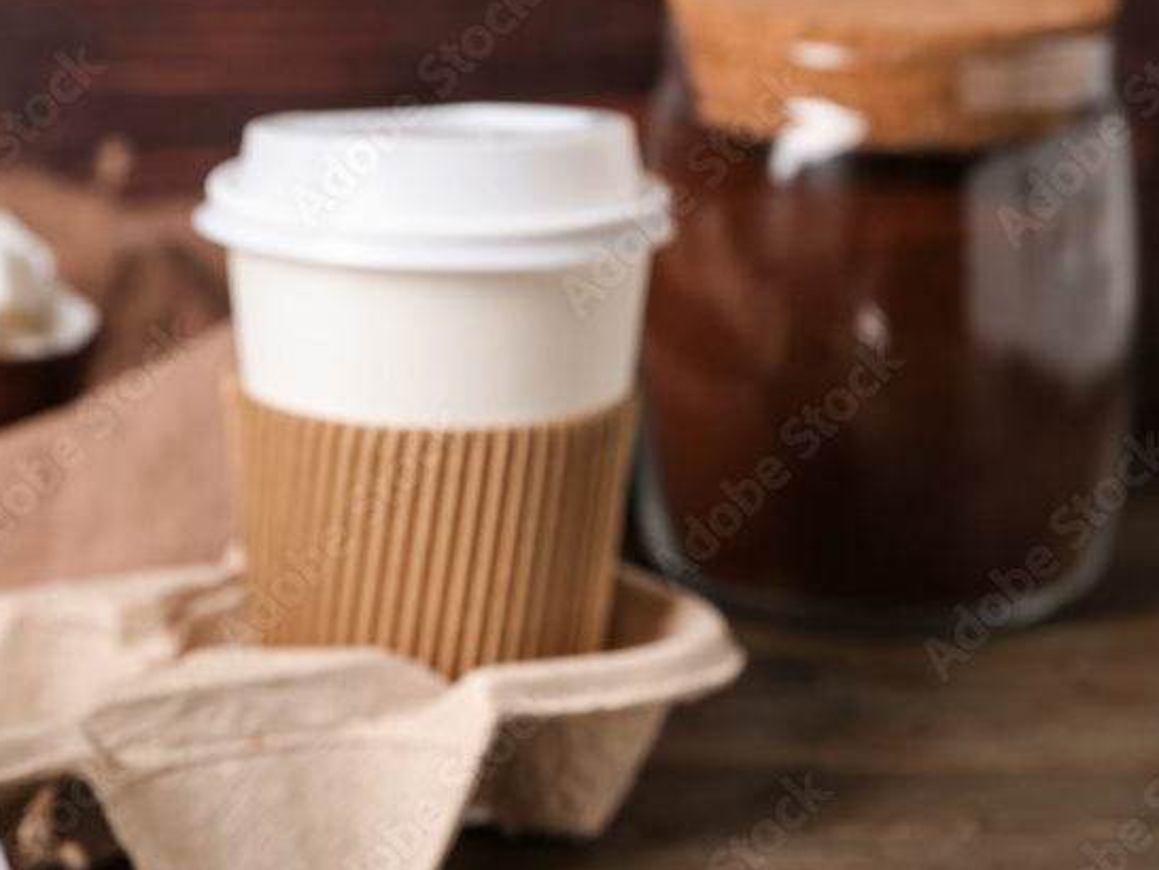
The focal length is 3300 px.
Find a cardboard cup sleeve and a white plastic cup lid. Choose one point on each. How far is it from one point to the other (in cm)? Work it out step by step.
Cardboard cup sleeve: at (429, 533), depth ≈ 64.9 cm
White plastic cup lid: at (436, 187), depth ≈ 62.5 cm
Difference across the image ≈ 6.6 cm
Depth difference = 64.9 - 62.5 = 2.4 cm
Distance = √(difference across the image² + depth difference²) = √(6.6² + 2.4²) = 7.0 cm
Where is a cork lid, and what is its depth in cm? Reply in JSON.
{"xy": [892, 41], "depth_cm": 72.5}
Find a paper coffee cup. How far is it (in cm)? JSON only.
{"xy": [434, 372], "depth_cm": 63.6}
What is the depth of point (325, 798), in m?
0.63
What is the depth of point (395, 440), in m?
0.64
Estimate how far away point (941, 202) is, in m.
0.74
